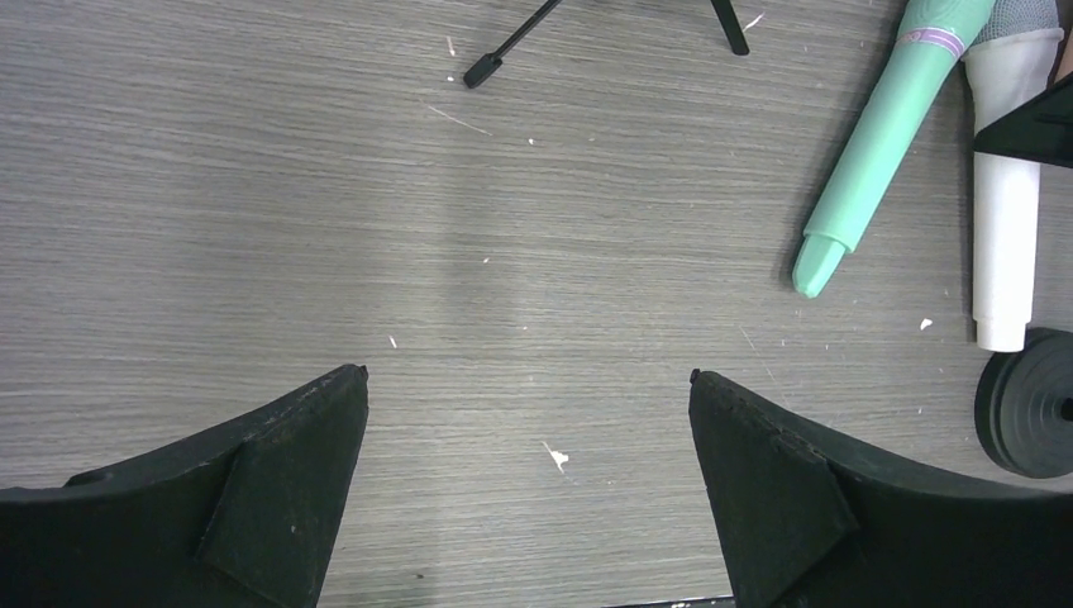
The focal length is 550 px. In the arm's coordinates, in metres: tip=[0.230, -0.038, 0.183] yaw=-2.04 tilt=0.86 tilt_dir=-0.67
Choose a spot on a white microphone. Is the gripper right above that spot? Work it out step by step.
White microphone: at (1011, 53)
Where the gripper would land: (464, 327)
Offset right in the picture ~ 0.338 m
Offset up in the picture ~ 0.170 m
Picture right, in the arm's axes = (cos(yaw), sin(yaw)) = (cos(-2.04), sin(-2.04)) = (-0.452, -0.892)
Picture up, in the arm's axes = (-sin(yaw), cos(yaw)) = (0.892, -0.452)
Move = offset right * picture right + offset up * picture up = 0.338 * (-0.452, -0.892) + 0.170 * (0.892, -0.452) = (-0.001, -0.378) m
Target = tip + move = (0.230, -0.038) + (-0.001, -0.378) = (0.229, -0.416) m
Distance to move = sqrt((-0.001)**2 + (-0.378)**2) = 0.378 m
Lined up (within 0.02 m)? 0.378 >= 0.02, so no
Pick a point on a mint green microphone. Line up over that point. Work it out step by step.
Mint green microphone: at (862, 190)
Where the gripper would land: (464, 327)
Offset right in the picture ~ 0.237 m
Offset up in the picture ~ 0.082 m
Picture right, in the arm's axes = (cos(yaw), sin(yaw)) = (cos(-2.04), sin(-2.04)) = (-0.452, -0.892)
Picture up, in the arm's axes = (-sin(yaw), cos(yaw)) = (0.892, -0.452)
Move = offset right * picture right + offset up * picture up = 0.237 * (-0.452, -0.892) + 0.082 * (0.892, -0.452) = (-0.034, -0.248) m
Target = tip + move = (0.230, -0.038) + (-0.034, -0.248) = (0.196, -0.286) m
Distance to move = sqrt((-0.034)**2 + (-0.248)**2) = 0.250 m
Lined up already (within 0.02 m)? 0.250 >= 0.02, so no
